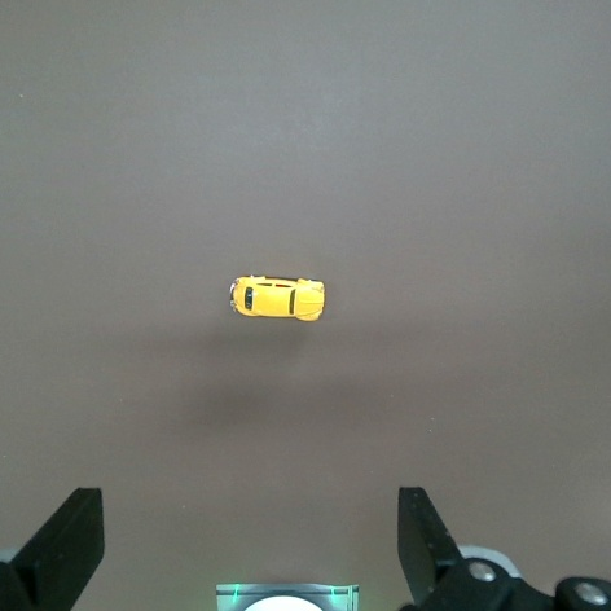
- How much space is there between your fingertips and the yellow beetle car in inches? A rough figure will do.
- 16 inches
